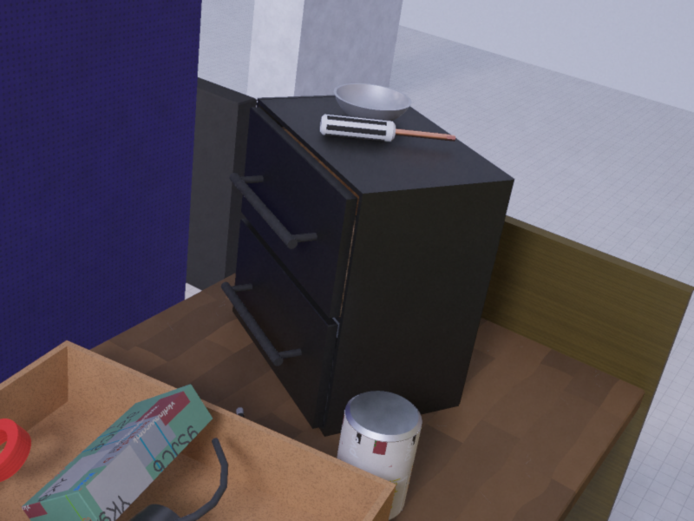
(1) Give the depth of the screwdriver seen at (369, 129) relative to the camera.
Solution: Approximately 37.3 inches.
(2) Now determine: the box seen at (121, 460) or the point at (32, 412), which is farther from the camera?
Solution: The point at (32, 412).
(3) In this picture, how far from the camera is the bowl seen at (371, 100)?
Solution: Approximately 41.3 inches.
